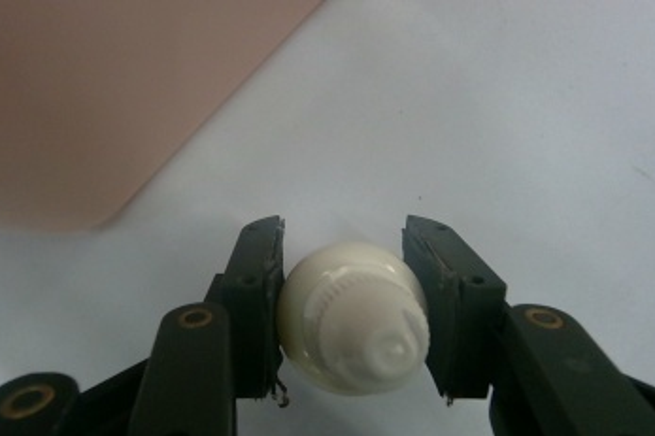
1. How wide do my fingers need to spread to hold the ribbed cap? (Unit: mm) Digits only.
21
